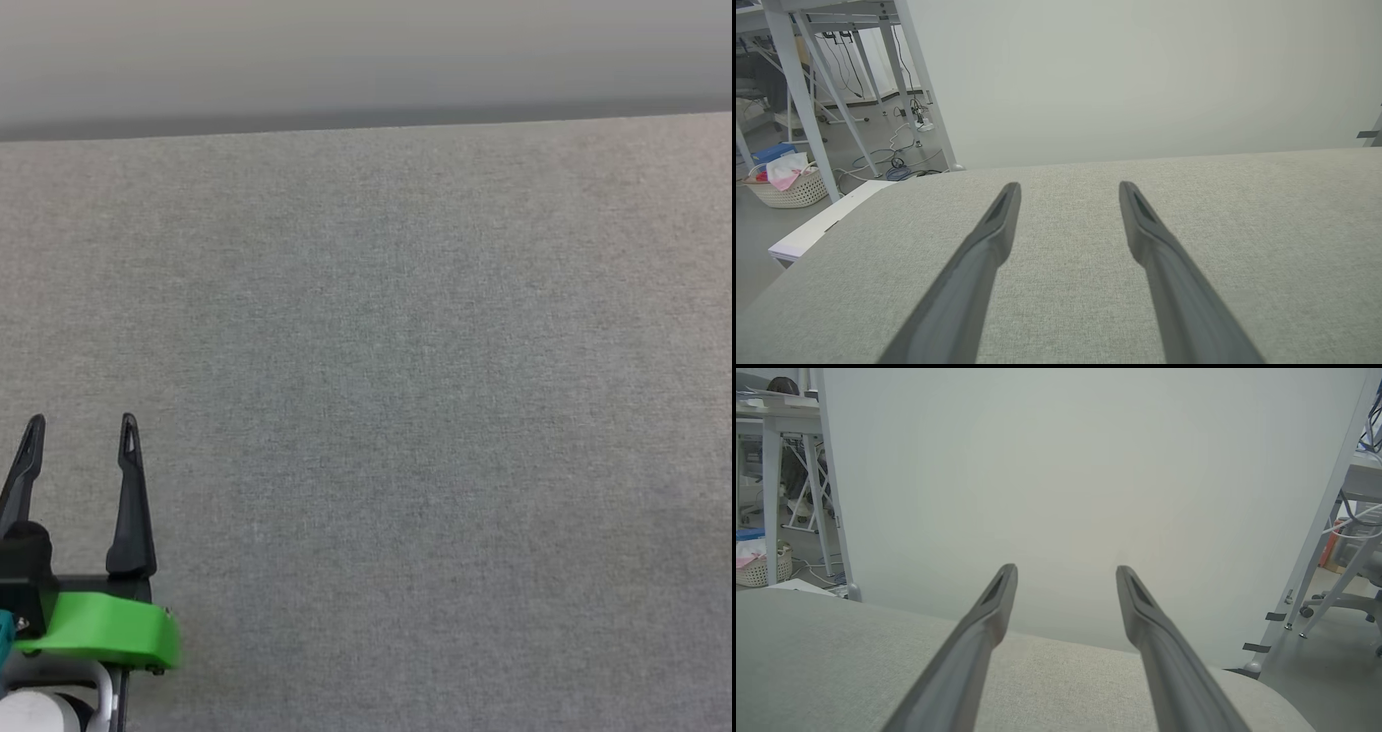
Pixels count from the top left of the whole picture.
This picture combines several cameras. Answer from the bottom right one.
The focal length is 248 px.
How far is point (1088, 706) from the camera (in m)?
0.309
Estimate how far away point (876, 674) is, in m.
0.316
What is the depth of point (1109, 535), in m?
0.581
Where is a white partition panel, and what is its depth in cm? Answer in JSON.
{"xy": [1064, 470], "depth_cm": 55.6}
